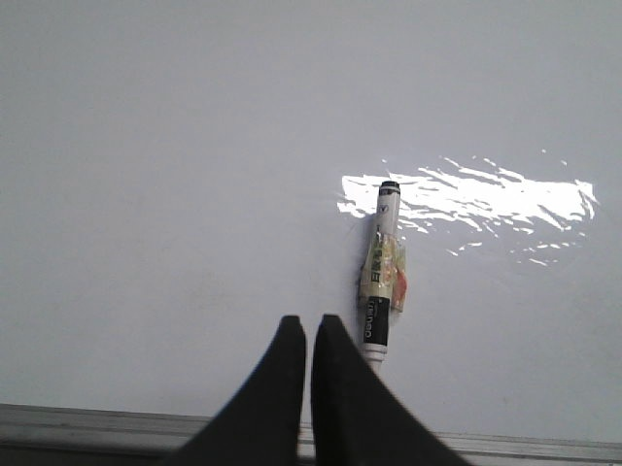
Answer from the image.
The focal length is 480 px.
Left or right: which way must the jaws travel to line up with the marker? right
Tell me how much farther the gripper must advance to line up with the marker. 19.8 centimetres
